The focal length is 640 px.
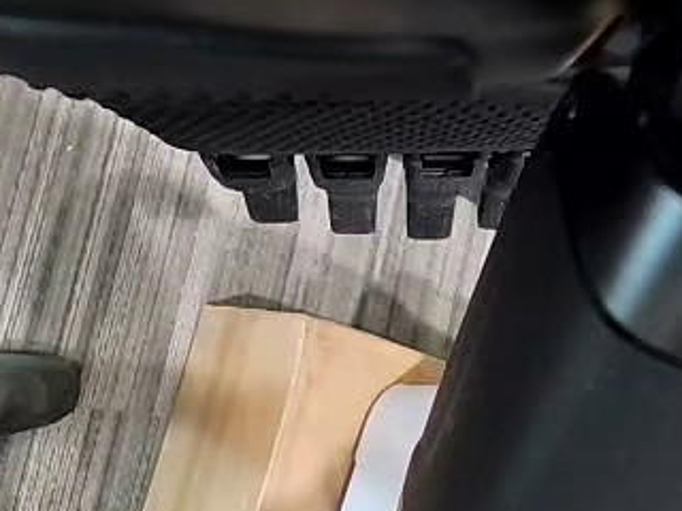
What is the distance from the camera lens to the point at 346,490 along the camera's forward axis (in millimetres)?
485

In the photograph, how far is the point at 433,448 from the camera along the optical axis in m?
0.069

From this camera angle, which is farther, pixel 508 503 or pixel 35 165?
pixel 35 165

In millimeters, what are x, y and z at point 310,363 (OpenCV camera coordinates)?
(-23, 80, 477)

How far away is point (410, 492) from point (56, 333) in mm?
534

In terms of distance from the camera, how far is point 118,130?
0.566 m

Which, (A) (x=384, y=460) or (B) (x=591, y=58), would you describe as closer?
(B) (x=591, y=58)

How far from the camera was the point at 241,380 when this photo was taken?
0.516 metres

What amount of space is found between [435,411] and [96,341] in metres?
0.533

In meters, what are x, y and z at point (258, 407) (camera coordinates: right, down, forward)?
(-0.061, 0.115, 0.488)

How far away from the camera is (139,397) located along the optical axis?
580 mm

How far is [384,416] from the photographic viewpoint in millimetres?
488

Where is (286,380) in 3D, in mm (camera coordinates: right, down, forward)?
(-40, 92, 476)

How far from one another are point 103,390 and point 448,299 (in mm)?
382

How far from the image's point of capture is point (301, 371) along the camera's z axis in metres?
0.475

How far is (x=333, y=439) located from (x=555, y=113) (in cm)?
44.9

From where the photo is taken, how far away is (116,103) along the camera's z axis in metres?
0.085

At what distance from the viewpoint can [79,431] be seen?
559mm

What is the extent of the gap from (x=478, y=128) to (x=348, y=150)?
0.87 inches
